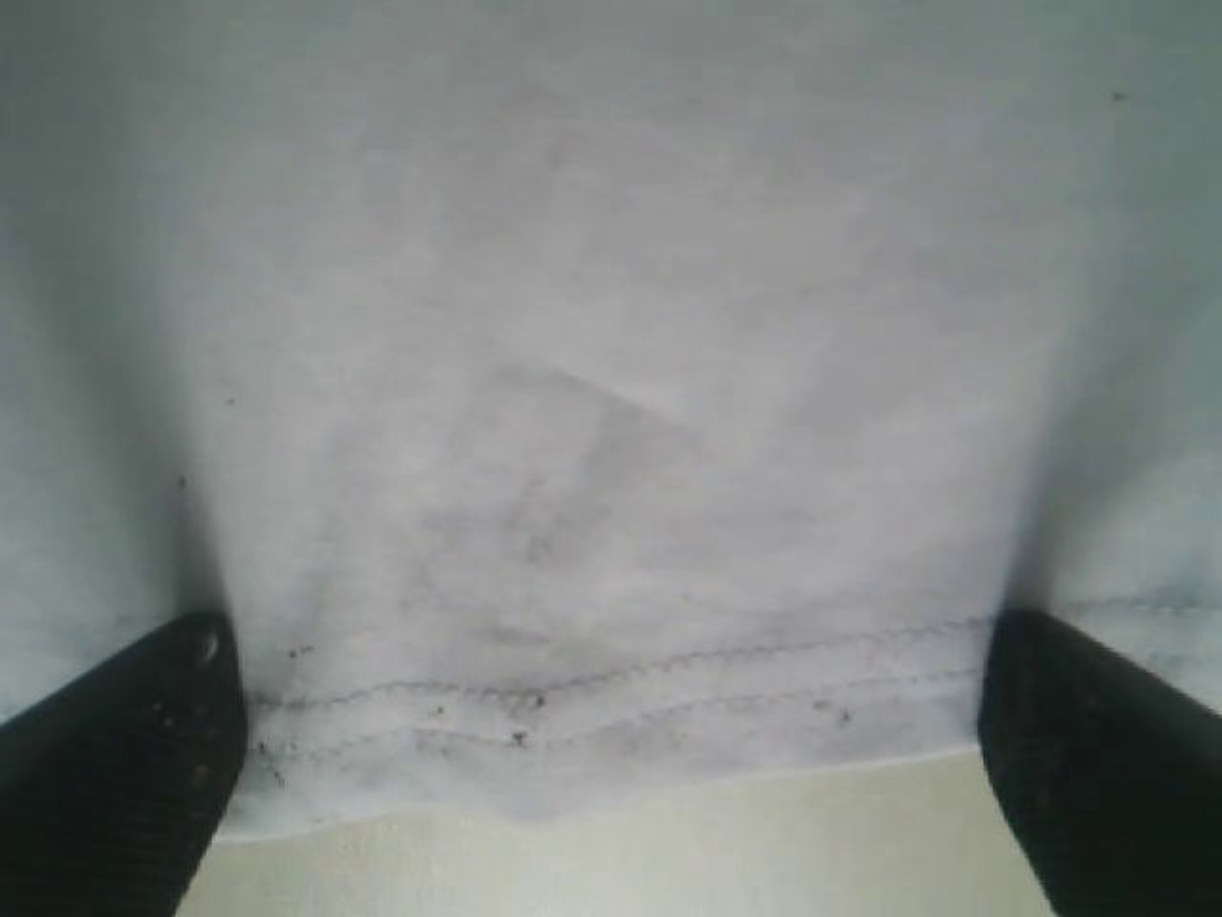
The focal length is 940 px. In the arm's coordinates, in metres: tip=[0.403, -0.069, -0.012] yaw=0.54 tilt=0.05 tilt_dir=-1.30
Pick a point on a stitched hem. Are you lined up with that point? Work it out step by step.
Stitched hem: pixel (611, 709)
Spot straight below the gripper: (619, 683)
Gap right in the picture: about 0.000 m
Gap up in the picture: about -0.004 m
Picture right, in the arm's axes = (cos(yaw), sin(yaw)) = (cos(0.54), sin(0.54)) = (0.858, 0.514)
Picture up, in the arm's axes = (-sin(yaw), cos(yaw)) = (-0.514, 0.858)
Move = gap right * picture right + gap up * picture up = 0.000 * (0.858, 0.514) + (-0.004) * (-0.514, 0.858) = (0.002, -0.003) m
Goal = tip + move = (0.403, -0.069) + (0.002, -0.003) = (0.405, -0.072) m
Length of the move = sqrt(0.002^2 + (-0.003)^2) = 0.004 m
Lined up (within 0.02 m)? 0.004 < 0.02, so yes
